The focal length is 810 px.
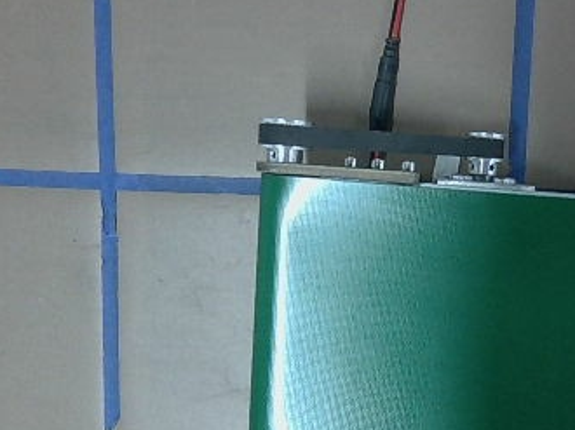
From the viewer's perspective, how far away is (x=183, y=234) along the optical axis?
0.483 meters

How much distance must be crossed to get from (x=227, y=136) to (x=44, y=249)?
0.131 metres

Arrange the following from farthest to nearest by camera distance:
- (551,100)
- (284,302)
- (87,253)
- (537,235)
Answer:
(87,253)
(551,100)
(284,302)
(537,235)

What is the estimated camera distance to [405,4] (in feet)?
1.467

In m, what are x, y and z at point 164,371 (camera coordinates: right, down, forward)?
(-0.074, 0.095, 0.493)

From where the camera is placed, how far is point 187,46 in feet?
1.553

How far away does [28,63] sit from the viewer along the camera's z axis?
1.618 ft

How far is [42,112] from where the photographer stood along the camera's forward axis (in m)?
0.494

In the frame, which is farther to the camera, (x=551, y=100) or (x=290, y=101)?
(x=290, y=101)

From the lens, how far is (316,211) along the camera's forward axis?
393 millimetres

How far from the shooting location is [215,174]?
0.476 m

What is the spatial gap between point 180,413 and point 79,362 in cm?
6.9

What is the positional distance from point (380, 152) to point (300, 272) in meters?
0.071

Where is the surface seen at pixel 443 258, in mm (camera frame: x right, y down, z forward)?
(75, 21, 383)

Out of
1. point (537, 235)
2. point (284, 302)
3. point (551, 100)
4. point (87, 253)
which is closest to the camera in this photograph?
point (537, 235)

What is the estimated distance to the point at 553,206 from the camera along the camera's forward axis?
37.1 centimetres

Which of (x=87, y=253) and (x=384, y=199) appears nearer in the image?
(x=384, y=199)

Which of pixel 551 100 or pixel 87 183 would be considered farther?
pixel 87 183

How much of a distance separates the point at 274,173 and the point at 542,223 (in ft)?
0.429

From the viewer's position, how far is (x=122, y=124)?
0.485 metres

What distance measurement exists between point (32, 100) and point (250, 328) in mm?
183

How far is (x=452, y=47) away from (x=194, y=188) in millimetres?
167

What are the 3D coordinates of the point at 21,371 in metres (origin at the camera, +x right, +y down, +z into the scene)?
(-0.162, 0.097, 0.511)
